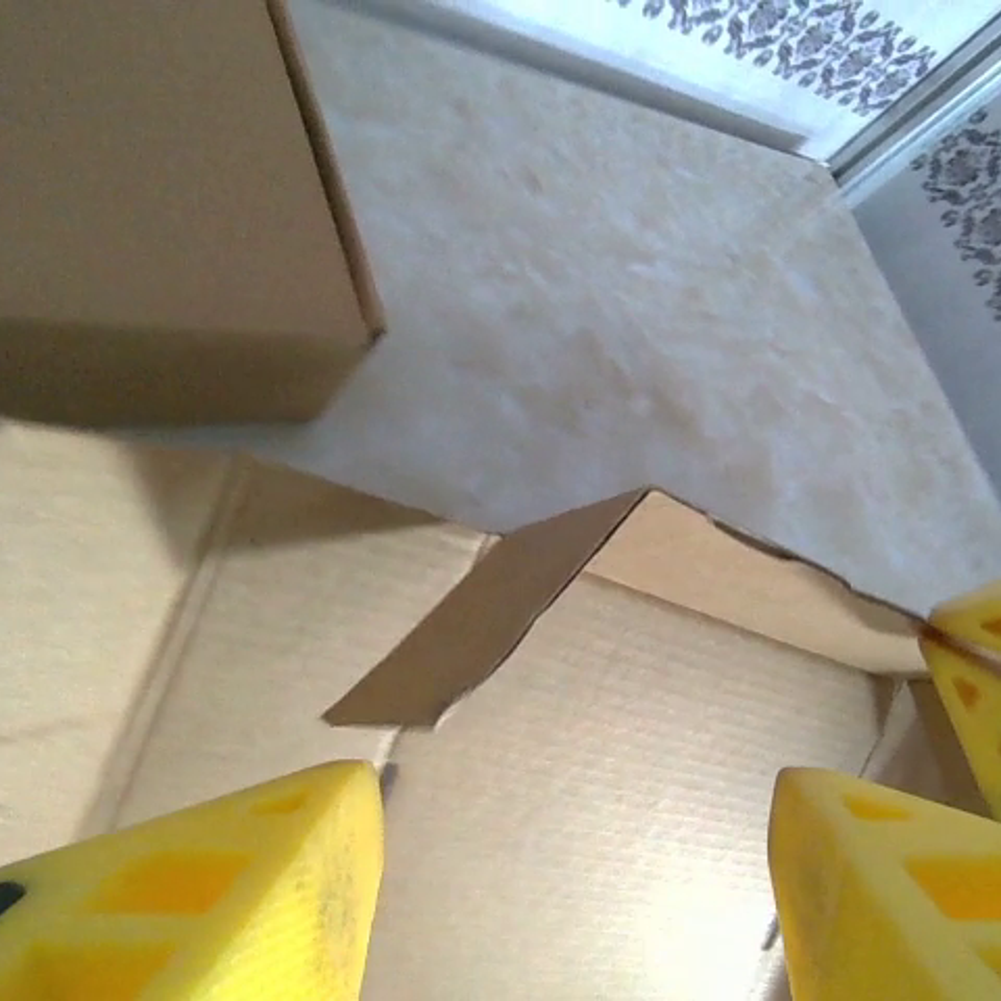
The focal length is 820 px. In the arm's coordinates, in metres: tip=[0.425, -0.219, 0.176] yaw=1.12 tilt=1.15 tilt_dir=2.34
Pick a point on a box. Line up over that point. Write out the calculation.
Box: pixel (140, 245)
Spot straight below the gripper: (179, 923)
Error right in the picture ~ -0.063 m
Error up in the picture ~ 0.149 m
Picture right, in the arm's axes = (cos(yaw), sin(yaw)) = (cos(1.12), sin(1.12)) = (0.436, 0.900)
Picture up, in the arm's axes = (-sin(yaw), cos(yaw)) = (-0.900, 0.436)
Move = error right * picture right + error up * picture up = -0.063 * (0.436, 0.900) + 0.149 * (-0.900, 0.436) = (-0.162, 0.008) m
Goal = tip + move = (0.425, -0.219) + (-0.162, 0.008) = (0.263, -0.211) m
Length of the move = sqrt((-0.162)**2 + 0.008**2) = 0.162 m
Lined up before moving (within 0.02 m)? 0.162 >= 0.02, so no
